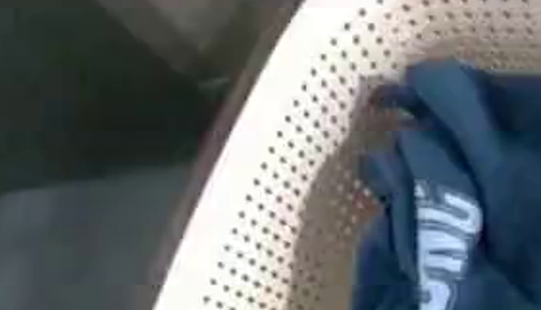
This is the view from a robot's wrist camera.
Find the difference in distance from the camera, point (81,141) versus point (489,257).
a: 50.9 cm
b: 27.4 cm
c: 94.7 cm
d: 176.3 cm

b: 27.4 cm

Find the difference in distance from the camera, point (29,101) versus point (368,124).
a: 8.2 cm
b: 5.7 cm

a: 8.2 cm

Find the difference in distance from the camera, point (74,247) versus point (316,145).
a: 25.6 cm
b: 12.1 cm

a: 25.6 cm

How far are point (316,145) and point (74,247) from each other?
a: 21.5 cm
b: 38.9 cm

b: 38.9 cm

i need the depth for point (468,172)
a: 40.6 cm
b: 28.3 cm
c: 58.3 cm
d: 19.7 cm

a: 40.6 cm

